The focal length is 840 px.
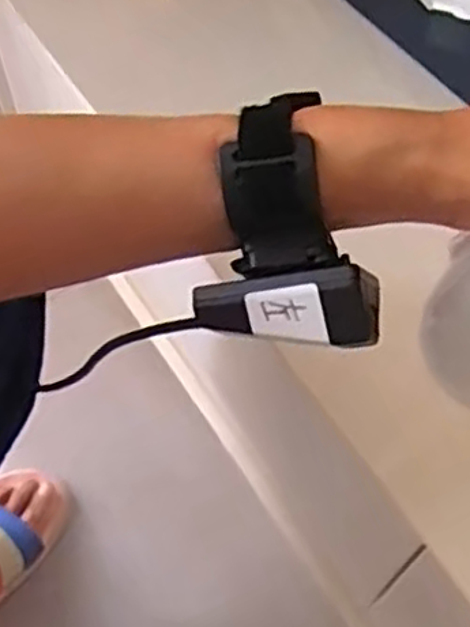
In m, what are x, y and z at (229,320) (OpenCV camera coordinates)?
(-0.002, 0.002, 0.334)

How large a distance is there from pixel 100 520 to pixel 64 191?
63.7 cm

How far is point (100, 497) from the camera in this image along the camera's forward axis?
2.926 ft

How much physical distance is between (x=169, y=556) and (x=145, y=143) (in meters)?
0.667

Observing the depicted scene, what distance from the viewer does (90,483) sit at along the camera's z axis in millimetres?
892

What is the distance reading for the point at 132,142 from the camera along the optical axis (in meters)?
0.312

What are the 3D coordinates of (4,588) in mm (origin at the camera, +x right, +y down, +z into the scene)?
(-212, 250, 816)

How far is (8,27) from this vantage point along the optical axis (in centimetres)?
76.6

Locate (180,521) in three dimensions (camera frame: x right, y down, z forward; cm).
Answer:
(-5.6, 21.1, 89.9)

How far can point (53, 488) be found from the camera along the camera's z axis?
2.794 ft

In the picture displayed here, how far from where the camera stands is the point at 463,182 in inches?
11.45

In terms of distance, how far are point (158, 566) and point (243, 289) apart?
63.6 cm

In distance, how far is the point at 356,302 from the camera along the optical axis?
31.4 centimetres

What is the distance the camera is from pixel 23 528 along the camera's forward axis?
2.694 ft

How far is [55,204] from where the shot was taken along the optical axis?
0.317 m

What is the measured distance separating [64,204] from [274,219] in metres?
0.080

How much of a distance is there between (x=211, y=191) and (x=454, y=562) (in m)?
0.315
